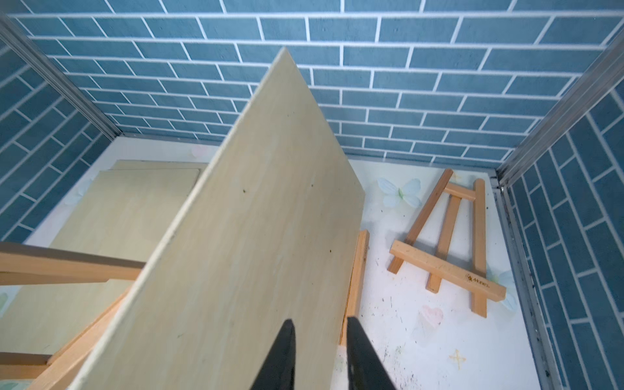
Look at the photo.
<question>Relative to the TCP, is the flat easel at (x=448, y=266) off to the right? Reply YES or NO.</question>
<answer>YES</answer>
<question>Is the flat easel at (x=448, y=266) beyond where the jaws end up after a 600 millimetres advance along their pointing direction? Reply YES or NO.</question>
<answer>NO</answer>
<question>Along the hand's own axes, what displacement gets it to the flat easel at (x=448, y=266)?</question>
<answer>245 millimetres to the right, 191 millimetres down, 249 millimetres forward</answer>
